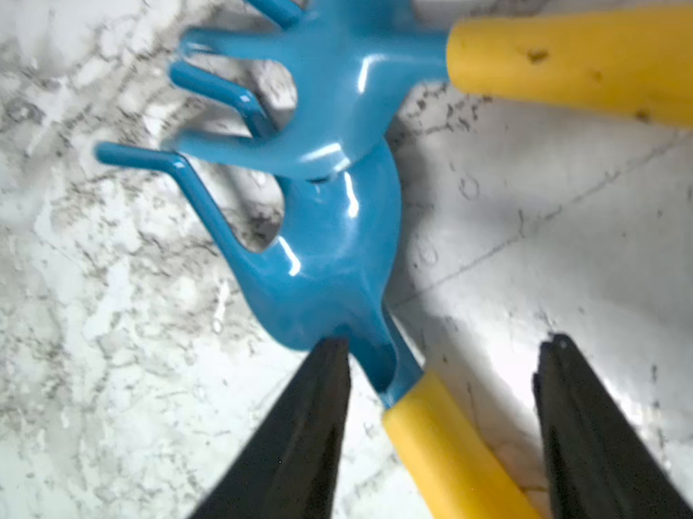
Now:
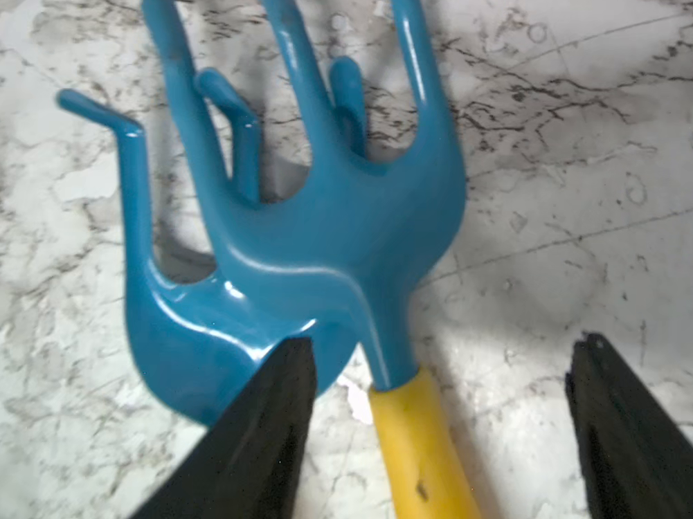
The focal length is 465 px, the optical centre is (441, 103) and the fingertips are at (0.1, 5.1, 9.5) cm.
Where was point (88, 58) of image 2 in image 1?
[77, 234]
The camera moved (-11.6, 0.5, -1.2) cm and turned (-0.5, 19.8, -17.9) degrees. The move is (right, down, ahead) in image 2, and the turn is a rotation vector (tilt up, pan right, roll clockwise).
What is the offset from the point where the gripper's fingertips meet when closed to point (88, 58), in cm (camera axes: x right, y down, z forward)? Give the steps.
Match in image 1: (77, 234)
Lens distortion: small
Without the rotation = (77, 234) rotated by (0.5, -19.8, 17.9) degrees = (-338, 84)
Parallax in x = -338 - 88 = -426 px
Pixels from centre = -338 - 441 = -779 px
Depth = (focal length * move right - pixels from centre * move ahead) / parallax = (465 * (-11.6) - (-779) * (-1.2)) / (-426) = (-5394 - 934.8) / (-426) = -6328.8 / (-426) = 14.9 cm
Right of the camera = (x - centre x) * depth / focal length = (88 - 441) * 14.9 / 465 = -11.3 cm
Down from the camera = (y - centre y) * depth / focal length = (58 - 103) * 14.9 / 465 = -1.4 cm
Offset = (right, down, depth) - fingertips = (-11.3, -1.4, 14.9) - (0.1, 5.1, 9.5) = (-11.4, -6.5, 5.4) cm
Between the fingers? no
